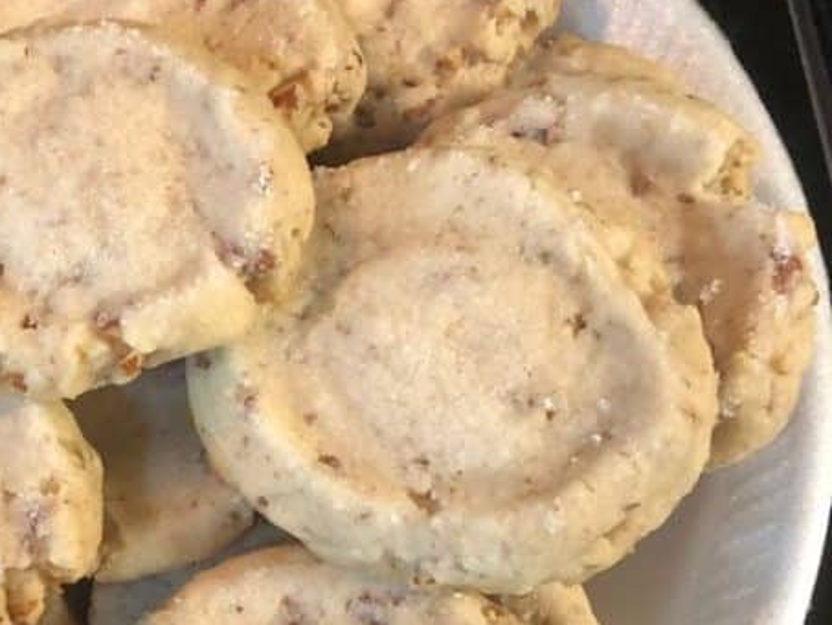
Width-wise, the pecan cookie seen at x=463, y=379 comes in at 78 millimetres.
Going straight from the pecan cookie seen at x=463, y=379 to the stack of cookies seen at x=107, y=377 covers 54 millimetres.
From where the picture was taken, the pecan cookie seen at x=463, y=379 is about 412 millimetres away.
